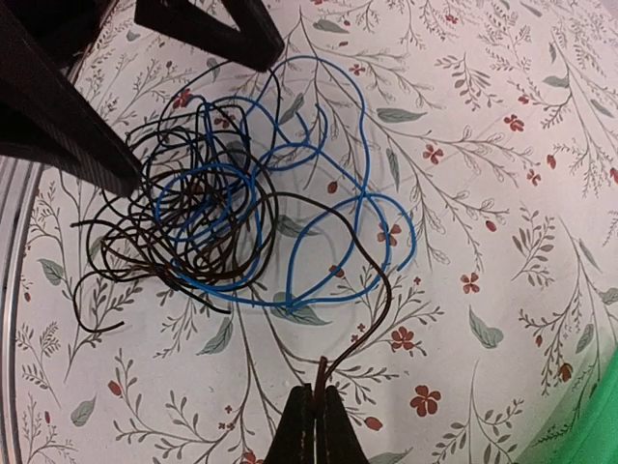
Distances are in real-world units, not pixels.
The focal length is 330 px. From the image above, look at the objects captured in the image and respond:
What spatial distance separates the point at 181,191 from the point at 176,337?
0.284ft

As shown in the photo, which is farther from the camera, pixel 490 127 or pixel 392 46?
pixel 392 46

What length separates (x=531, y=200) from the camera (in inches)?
7.15

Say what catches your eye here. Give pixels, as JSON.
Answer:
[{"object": "blue cable", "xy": [359, 105]}, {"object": "dark cable", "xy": [126, 242]}]

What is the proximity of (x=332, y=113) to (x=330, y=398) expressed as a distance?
0.584 feet

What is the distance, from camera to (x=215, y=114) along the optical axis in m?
0.21

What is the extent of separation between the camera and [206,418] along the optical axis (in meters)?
0.15

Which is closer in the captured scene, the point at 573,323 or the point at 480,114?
the point at 573,323

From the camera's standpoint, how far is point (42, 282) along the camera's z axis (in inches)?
7.04

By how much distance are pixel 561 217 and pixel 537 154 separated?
0.05 m

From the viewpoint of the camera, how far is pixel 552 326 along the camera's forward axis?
6.07 inches

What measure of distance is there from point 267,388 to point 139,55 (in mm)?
294

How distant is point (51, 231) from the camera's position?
192 millimetres

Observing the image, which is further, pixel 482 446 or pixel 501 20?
pixel 501 20

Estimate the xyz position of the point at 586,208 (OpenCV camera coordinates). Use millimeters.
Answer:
(197, -15, 177)

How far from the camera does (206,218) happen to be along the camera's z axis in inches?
7.25

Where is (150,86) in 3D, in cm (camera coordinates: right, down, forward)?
(-13.2, -11.8, 23.2)

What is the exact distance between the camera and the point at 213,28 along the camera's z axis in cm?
10.7
